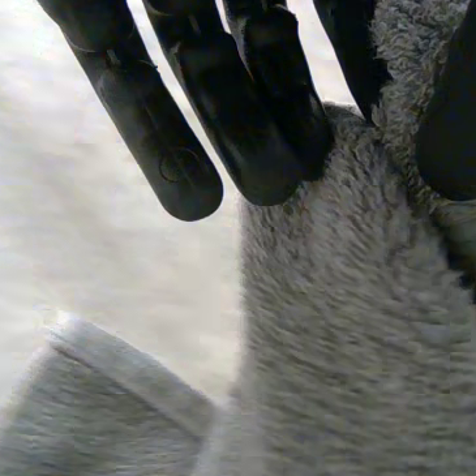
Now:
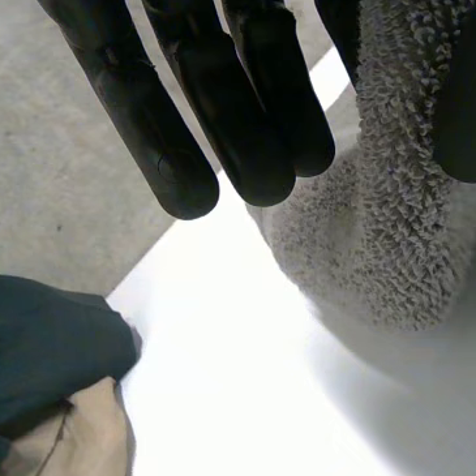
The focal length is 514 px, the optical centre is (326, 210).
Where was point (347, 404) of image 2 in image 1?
out of view
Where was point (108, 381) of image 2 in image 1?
out of view
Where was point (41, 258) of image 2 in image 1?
out of view
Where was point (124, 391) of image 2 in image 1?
out of view
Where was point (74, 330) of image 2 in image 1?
out of view
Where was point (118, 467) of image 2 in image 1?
out of view
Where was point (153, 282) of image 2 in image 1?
out of view
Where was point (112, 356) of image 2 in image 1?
out of view
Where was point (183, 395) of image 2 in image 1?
out of view
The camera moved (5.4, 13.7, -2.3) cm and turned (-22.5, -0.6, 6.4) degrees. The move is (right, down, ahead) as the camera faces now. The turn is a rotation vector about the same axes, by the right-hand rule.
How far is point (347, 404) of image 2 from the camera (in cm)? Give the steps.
In image 1: out of view, so can't triangulate
Estimated depth ≈ 21.3 cm
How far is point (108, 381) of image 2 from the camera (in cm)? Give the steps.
In image 1: out of view, so can't triangulate
Estimated depth ≈ 37.1 cm
